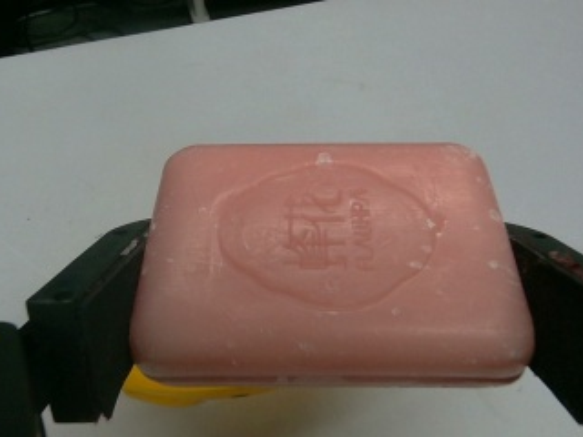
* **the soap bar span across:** 2 inches
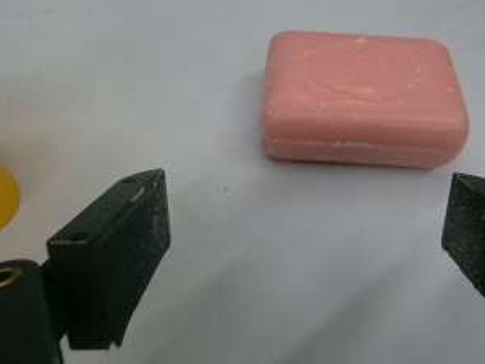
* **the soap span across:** 3 inches
